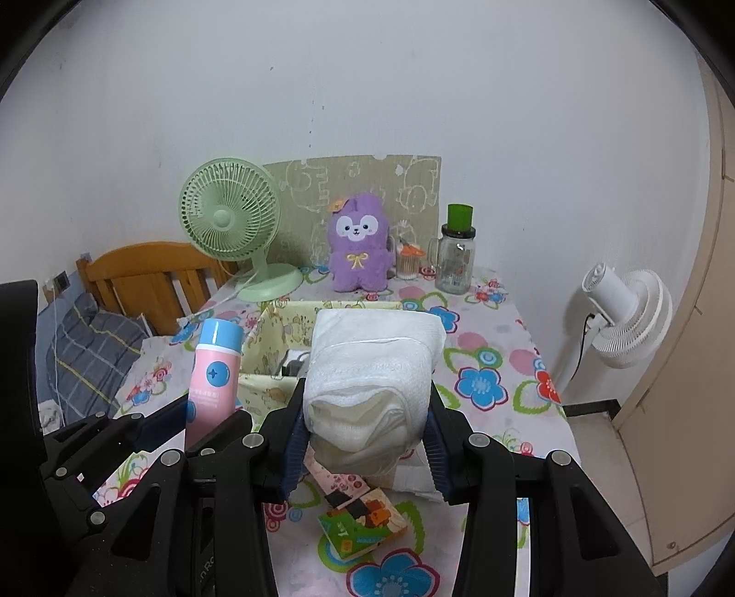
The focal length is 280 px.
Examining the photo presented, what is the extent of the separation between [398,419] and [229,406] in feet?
0.336

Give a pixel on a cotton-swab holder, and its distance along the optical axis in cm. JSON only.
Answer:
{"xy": [408, 264], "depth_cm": 63.5}

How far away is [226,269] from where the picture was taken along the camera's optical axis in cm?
73.5

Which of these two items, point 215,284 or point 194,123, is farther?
point 215,284

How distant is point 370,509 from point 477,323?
38.5 cm

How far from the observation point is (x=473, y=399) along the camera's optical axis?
35.9 centimetres

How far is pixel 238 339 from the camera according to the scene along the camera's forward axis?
15.6 centimetres

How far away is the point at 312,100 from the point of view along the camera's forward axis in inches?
19.87

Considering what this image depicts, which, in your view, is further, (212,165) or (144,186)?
(144,186)

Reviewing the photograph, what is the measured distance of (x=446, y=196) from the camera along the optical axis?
60.9cm

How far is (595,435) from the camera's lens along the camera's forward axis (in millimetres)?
923

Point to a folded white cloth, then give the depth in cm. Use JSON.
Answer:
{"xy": [372, 376], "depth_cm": 9.6}

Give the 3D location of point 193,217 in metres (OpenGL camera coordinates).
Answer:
(-0.337, 0.190, -0.456)

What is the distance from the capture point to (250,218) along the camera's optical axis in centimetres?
46.9

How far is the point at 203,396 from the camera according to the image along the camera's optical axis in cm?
13.4

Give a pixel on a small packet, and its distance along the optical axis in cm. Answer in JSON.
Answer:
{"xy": [362, 524], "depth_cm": 21.1}

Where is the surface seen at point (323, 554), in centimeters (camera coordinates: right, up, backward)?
(-4.1, -23.5, -20.2)

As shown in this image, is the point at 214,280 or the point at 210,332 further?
the point at 214,280

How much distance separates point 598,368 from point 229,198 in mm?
1356

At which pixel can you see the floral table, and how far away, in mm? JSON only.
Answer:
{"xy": [496, 358], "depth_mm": 422}

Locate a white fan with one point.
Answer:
[630, 316]

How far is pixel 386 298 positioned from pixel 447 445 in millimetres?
519

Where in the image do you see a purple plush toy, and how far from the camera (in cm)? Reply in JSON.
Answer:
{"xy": [361, 250], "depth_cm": 58.3}
